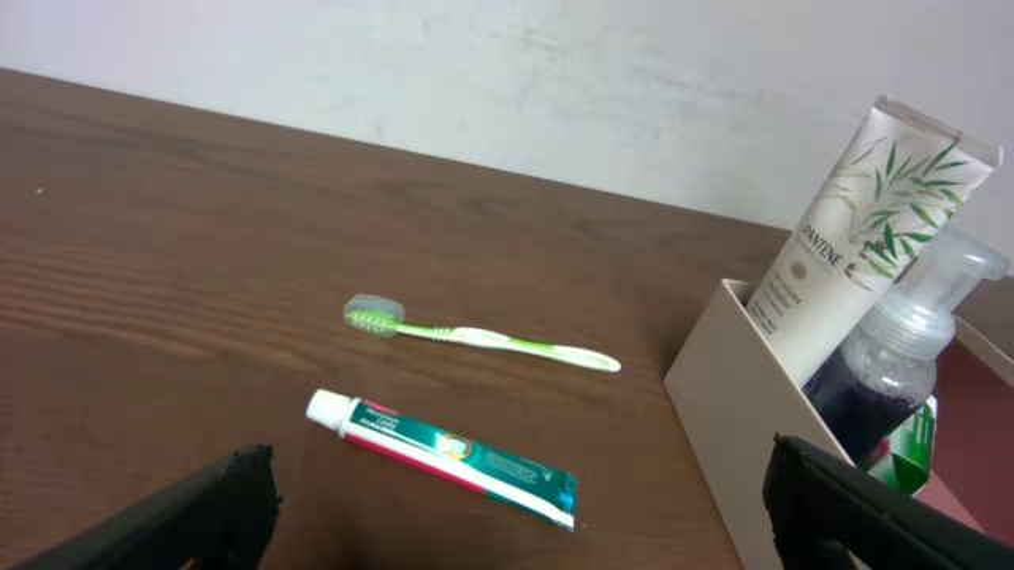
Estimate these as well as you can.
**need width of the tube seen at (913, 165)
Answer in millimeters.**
53

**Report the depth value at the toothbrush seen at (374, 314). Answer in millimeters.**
332

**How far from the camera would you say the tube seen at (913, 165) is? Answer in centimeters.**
22.0

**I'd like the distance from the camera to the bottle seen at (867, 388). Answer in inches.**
10.2

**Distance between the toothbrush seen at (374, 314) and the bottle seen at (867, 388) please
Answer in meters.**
0.281

